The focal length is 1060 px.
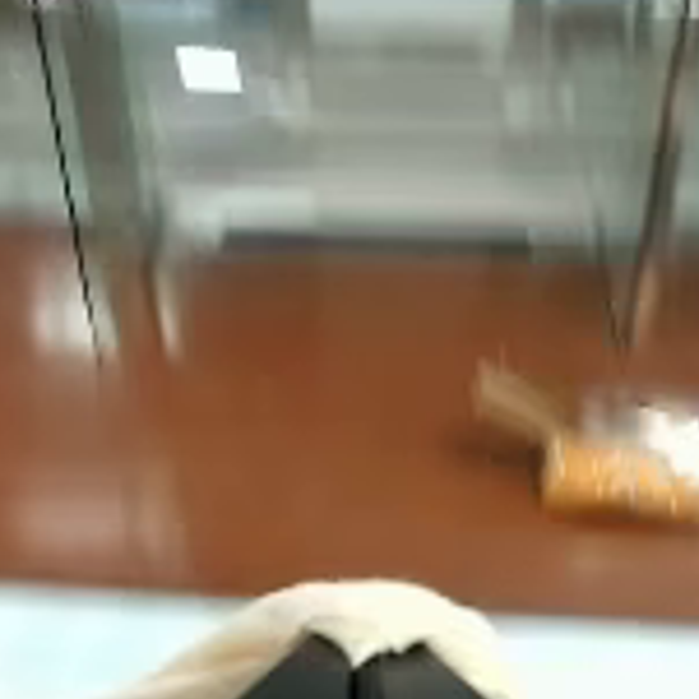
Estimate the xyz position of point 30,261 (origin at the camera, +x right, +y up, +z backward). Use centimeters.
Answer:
(-77.8, 21.3, -261.1)

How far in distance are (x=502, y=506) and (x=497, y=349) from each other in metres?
0.551

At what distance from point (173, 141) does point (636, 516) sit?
1517 millimetres

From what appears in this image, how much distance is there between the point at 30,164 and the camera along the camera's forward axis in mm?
2716

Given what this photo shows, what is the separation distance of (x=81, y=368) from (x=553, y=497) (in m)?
1.011

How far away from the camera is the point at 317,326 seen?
7.831 feet

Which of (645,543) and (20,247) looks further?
(20,247)

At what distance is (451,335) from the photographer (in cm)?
236.3

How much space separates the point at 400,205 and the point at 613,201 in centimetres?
53.7

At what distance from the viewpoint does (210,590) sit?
1637 millimetres

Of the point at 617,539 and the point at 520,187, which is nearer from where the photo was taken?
the point at 617,539

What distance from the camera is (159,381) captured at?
218.8 cm

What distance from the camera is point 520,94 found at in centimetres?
259.5

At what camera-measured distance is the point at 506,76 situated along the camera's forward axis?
257.5 cm

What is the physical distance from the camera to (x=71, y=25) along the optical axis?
2.516 meters

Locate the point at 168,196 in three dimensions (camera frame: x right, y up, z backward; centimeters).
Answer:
(-46.5, 39.2, -277.5)

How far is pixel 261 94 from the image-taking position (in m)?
2.641

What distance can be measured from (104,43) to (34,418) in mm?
975

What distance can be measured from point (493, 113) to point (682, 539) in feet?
4.071

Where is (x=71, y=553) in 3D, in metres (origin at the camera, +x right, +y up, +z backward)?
(-0.455, -0.334, -1.718)

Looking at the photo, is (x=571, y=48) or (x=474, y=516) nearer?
(x=474, y=516)
